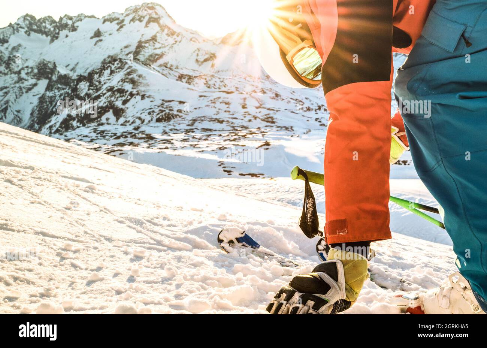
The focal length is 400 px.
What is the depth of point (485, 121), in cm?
74.7
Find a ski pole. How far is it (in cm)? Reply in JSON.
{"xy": [393, 199], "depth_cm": 111.5}
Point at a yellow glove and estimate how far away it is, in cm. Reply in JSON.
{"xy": [396, 145], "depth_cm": 112.4}
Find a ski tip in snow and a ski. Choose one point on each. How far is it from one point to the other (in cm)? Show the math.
Ski tip in snow: pixel (235, 239), depth ≈ 137.9 cm
Ski: pixel (250, 245), depth ≈ 137.4 cm
Gap across the image ≈ 5.5 cm
Depth gap = 137.9 − 137.4 = 0.5 cm
Distance = √(gap across the image² + depth gap²) = √(5.5² + 0.5²) = 5.5 cm
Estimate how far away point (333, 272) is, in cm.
80.6
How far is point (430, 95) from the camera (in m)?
0.790
